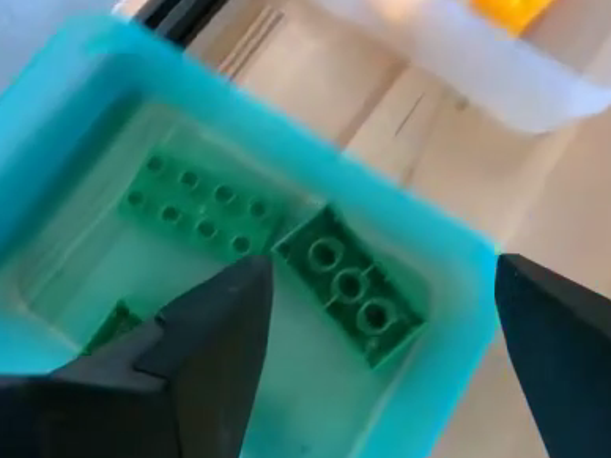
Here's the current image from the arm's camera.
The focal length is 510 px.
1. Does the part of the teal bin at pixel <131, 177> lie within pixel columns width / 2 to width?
No
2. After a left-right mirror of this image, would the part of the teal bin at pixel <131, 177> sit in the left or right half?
Right
